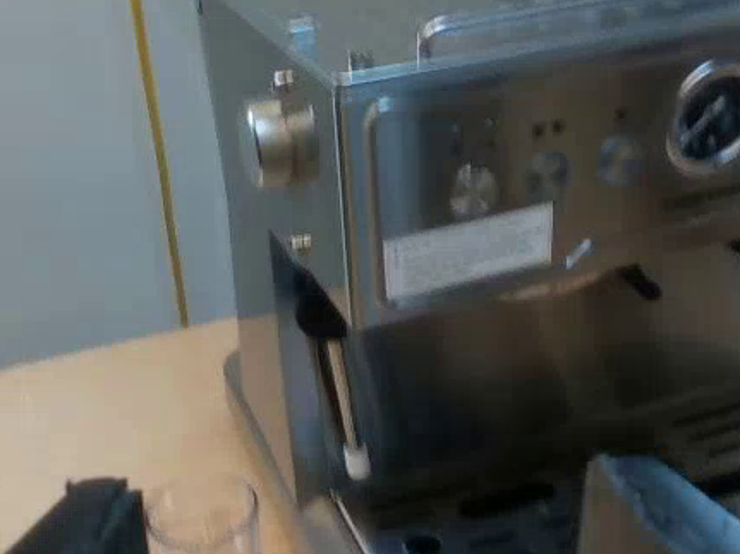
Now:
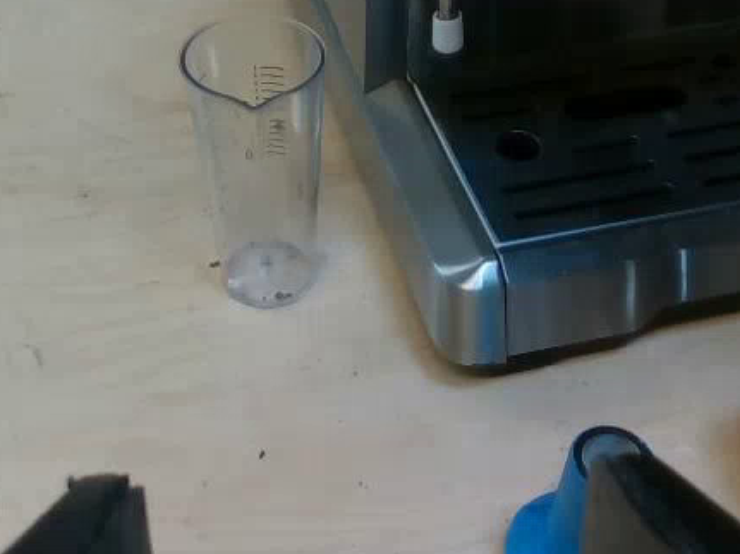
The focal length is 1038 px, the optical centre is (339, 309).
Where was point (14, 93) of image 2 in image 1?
[7, 533]
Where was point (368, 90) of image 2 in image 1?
[300, 507]
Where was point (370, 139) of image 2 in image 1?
[304, 548]
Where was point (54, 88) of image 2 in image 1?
hidden
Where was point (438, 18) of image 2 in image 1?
[347, 450]
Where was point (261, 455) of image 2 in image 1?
out of view
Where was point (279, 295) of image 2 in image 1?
out of view
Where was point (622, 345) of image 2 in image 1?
out of view
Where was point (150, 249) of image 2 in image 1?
out of view
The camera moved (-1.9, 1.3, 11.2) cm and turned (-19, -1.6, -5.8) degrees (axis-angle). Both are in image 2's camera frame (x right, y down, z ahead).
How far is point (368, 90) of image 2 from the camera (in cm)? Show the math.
In image 1: (300, 507)
Lens distortion: small
With the camera's turn undone = (300, 507) rotated by (19, 1.6, 5.8) degrees = (327, 157)
Shift in y = 157 - 90 = 67 px
Pixels from centre = 157 - 309 = -152 px
Depth = (focal length * move down - pixels from centre * move ahead) / shift = (1038 * 1.3 - (-152) * 11.2) / 67 = (1349.4 - (-1702.4)) / 67 = 3051.8 / 67 = 45.5 cm
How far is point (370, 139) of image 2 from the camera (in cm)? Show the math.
In image 1: (304, 548)
Lens distortion: small
With the camera's turn undone = (304, 548) rotated by (19, 1.6, 5.8) degrees = (327, 197)
Shift in y = 197 - 139 = 58 px
Pixels from centre = 197 - 309 = -112 px
Depth = (focal length * move down - pixels from centre * move ahead) / shift = (1038 * 1.3 - (-112) * 11.2) / 58 = (1349.4 - (-1254.4)) / 58 = 2603.8 / 58 = 44.9 cm
